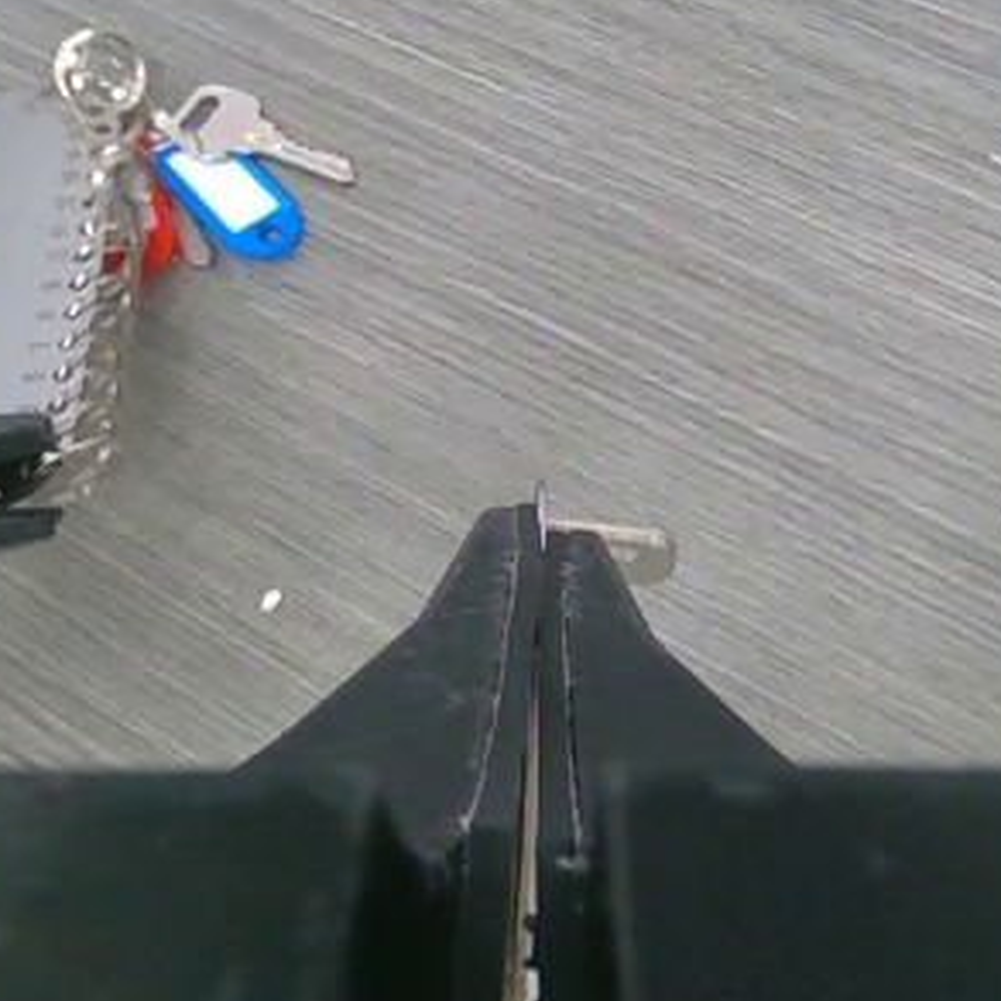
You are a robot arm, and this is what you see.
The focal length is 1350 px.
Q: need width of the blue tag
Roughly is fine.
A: 0.02 m
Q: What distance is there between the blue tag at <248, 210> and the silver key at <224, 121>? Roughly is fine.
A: 0.03 m
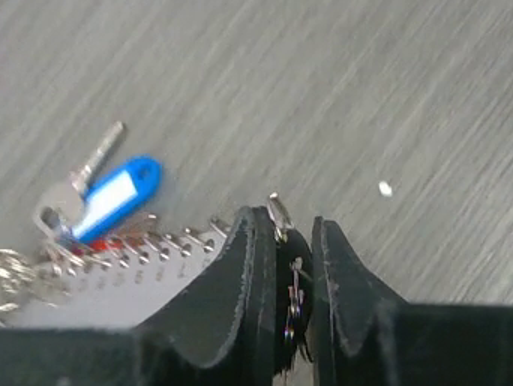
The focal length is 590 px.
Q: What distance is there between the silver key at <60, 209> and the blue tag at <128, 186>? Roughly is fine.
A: 0.04 m
